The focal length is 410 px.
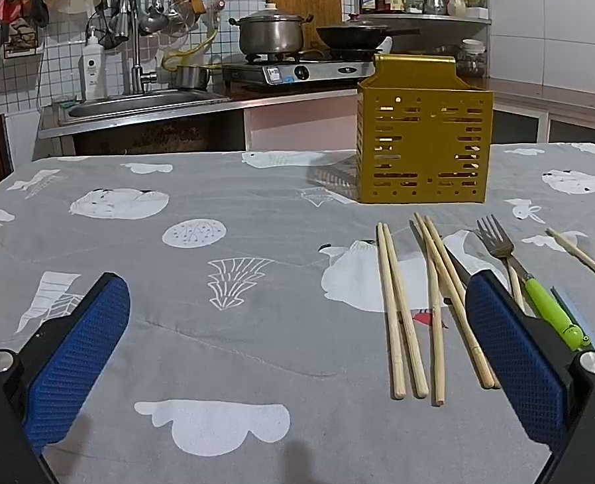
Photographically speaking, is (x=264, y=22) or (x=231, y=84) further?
(x=231, y=84)

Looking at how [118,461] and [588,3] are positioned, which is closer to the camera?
[118,461]

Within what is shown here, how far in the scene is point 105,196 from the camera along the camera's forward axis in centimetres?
46.7

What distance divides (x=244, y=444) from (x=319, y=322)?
0.108 m

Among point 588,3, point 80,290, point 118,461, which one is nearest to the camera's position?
point 118,461

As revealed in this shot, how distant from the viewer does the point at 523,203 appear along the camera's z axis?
439mm

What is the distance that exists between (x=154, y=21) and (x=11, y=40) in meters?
0.564

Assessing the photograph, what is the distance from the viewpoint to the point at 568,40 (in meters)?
1.491

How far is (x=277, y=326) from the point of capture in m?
0.275

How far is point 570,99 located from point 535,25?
672mm

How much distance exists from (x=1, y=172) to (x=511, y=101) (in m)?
2.044

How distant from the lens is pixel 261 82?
4.237 ft

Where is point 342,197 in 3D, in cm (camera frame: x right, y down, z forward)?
(5.2, -5.1, 47.6)

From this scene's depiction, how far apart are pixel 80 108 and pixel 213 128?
1.569 ft

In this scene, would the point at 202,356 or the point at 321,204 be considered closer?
the point at 202,356

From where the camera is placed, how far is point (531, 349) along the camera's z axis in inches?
2.96

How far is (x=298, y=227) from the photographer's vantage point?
409 millimetres

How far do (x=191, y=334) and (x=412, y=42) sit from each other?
7.591 feet

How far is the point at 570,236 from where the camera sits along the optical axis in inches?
14.04

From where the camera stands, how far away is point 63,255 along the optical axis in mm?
341

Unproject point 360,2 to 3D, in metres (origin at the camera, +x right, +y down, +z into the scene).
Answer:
(0.346, -1.270, 1.911)

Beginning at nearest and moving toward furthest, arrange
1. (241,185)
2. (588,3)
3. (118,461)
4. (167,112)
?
(118,461) → (241,185) → (167,112) → (588,3)

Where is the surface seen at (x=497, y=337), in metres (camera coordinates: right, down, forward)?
(0.048, 0.025, 0.091)
